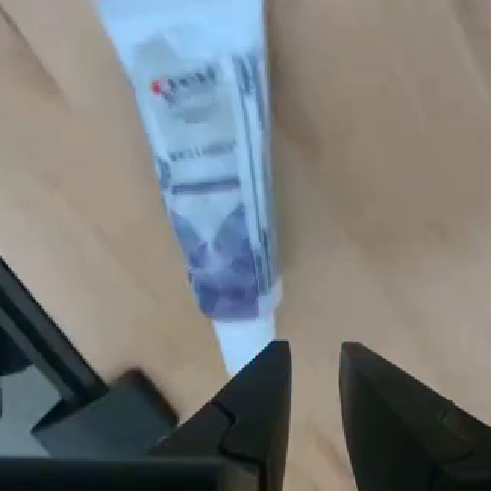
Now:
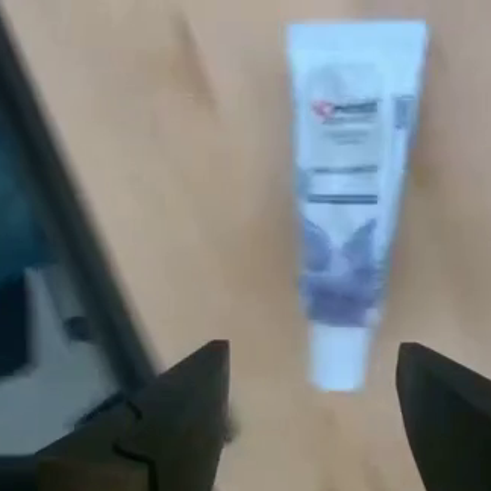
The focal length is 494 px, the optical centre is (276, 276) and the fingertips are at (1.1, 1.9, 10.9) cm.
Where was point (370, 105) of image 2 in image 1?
[208, 73]
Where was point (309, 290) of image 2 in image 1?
[196, 286]
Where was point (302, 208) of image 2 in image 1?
[169, 200]
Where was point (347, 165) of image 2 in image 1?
[202, 146]
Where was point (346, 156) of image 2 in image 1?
[198, 136]
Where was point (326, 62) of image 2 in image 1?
[149, 34]
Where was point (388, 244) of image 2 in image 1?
[265, 224]
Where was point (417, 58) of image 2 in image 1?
[254, 2]
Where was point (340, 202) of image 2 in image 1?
[202, 190]
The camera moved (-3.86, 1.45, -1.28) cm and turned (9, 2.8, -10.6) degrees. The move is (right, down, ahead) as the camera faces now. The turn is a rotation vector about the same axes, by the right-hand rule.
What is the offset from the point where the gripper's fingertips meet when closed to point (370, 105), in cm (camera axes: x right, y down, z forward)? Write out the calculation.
Match in image 1: (208, 73)
Lens distortion: small
Without the rotation = (208, 73) rotated by (-9, -2.8, 10.6) degrees = (217, 147)
Parallax in x = 217 - 370 = -153 px
Pixels from centre = 217 - 276 = -59 px
Depth = (focal length · move right - pixels from centre · move ahead) / parallax = (494 · (-3.86) - (-59) · (-1.28)) / (-153) = (-1906.84 - 75.52) / (-153) = -1982.36 / (-153) = 13.0 cm
Right of the camera = (x - centre x) · depth / focal length = (370 - 276) · 13.0 / 494 = 2.5 cm
Down from the camera = (y - centre y) · depth / focal length = (105 - 276) · 13.0 / 494 = -4.5 cm
From the fingertips = (right, down, depth) - fingertips = (2.5, -4.5, 13.0) - (1.1, 1.9, 10.9) = (1.4, -6.4, 2.1) cm
Would the fingertips close on that exact spot? no
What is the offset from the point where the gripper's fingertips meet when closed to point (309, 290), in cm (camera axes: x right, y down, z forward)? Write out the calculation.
Match in image 1: (196, 286)
Lens distortion: small
Without the rotation = (196, 286) rotated by (-9, -2.8, 10.6) degrees = (162, 347)
Parallax in x = 162 - 309 = -147 px
Pixels from centre = 162 - 276 = -114 px
Depth = (focal length · move right - pixels from centre · move ahead) / parallax = (494 · (-3.86) - (-114) · (-1.28)) / (-147) = (-1906.84 - 145.92) / (-147) = -2052.76 / (-147) = 14.0 cm
Right of the camera = (x - centre x) · depth / focal length = (309 - 276) · 14.0 / 494 = 0.9 cm
Down from the camera = (y - centre y) · depth / focal length = (290 - 276) · 14.0 / 494 = 0.4 cm
From the fingertips = (right, down, depth) - fingertips = (0.9, 0.4, 14.0) - (1.1, 1.9, 10.9) = (-0.2, -1.5, 3.1) cm
Would the fingertips close on that exact spot? no
